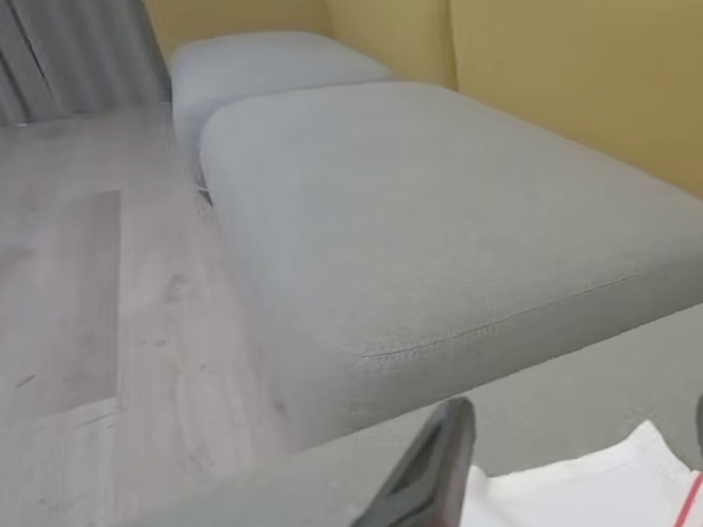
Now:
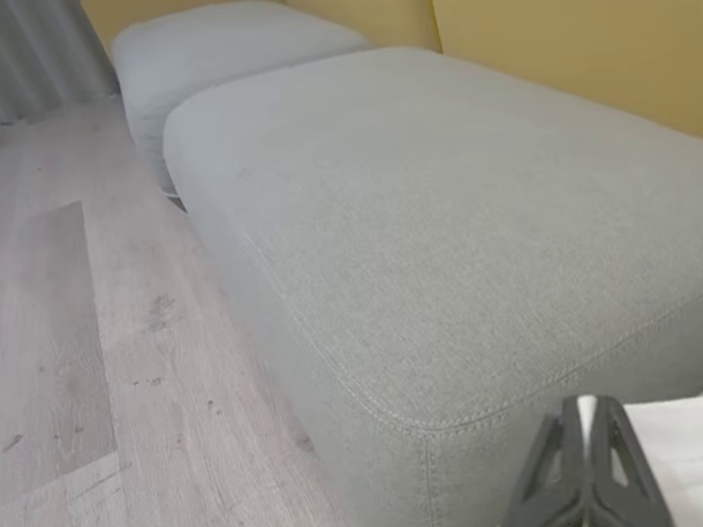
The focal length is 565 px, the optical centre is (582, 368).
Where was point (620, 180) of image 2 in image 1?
[561, 196]
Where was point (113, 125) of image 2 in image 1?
[160, 126]
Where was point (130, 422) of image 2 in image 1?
[132, 374]
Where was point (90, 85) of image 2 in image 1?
[146, 91]
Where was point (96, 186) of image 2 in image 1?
[137, 178]
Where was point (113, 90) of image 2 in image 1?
[165, 97]
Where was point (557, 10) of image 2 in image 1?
[548, 62]
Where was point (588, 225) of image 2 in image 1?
[523, 224]
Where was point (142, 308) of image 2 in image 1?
[159, 283]
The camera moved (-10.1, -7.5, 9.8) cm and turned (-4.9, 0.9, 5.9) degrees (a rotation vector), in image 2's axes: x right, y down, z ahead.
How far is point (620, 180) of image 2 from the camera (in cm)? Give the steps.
In image 1: (561, 196)
Lens distortion: small
With the camera's turn undone = (561, 196) rotated by (4.9, -0.9, -5.9) degrees = (531, 145)
Shift in x = 531 - 620 = -89 px
Pixels from centre = 531 - 582 = -51 px
Depth = (focal length * move right - pixels from centre * move ahead) / shift = (565 * (-10.1) - (-51) * 9.8) / (-89) = (-5706.5 - (-499.8)) / (-89) = -5206.7 / (-89) = 58.5 cm
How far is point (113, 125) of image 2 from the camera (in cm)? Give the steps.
In image 1: (160, 126)
Lens distortion: too large to triangulate
Depth ~ 208.5 cm
